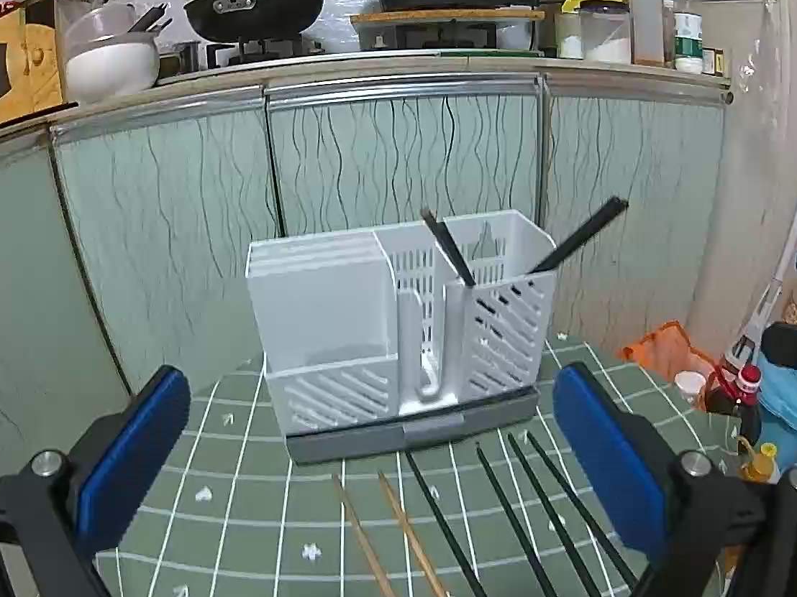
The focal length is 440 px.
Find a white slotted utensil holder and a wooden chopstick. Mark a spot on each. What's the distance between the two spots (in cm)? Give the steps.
White slotted utensil holder: pixel (370, 325), depth ≈ 33.8 cm
Wooden chopstick: pixel (398, 509), depth ≈ 31.1 cm
Difference across the image ≈ 15.2 cm
Depth difference = 33.8 - 31.1 = 2.7 cm
Total distance = √(difference across the image² + depth difference²) = √(15.2² + 2.7²) = 15.4 cm
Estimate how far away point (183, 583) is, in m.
0.243
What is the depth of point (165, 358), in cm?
88.4
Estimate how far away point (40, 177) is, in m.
0.667
